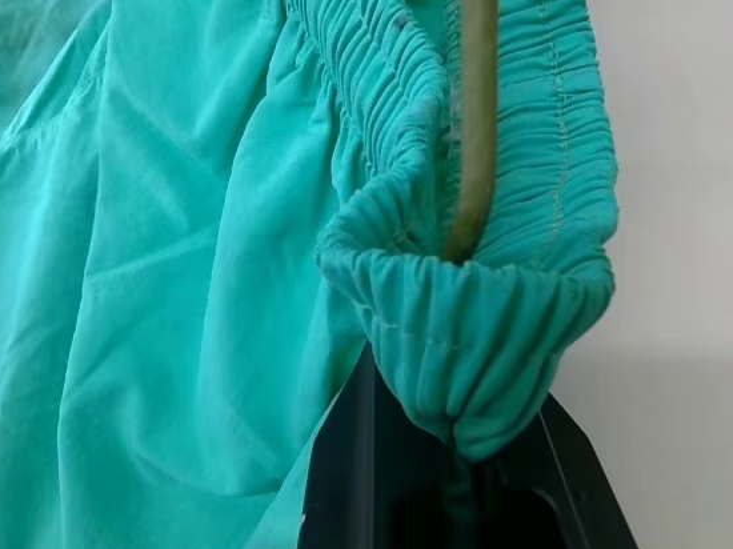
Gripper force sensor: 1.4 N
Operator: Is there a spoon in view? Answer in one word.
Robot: No
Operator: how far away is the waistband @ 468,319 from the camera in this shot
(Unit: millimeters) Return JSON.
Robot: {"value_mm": 56}
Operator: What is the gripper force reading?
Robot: 1.4 N
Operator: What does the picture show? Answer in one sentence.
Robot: A black gripper is at the gathered elastic edge of a teal garment, with a thin brownish rod-like object above it and a pale surface to the right.
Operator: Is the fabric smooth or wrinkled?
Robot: Wrinkled and gathered
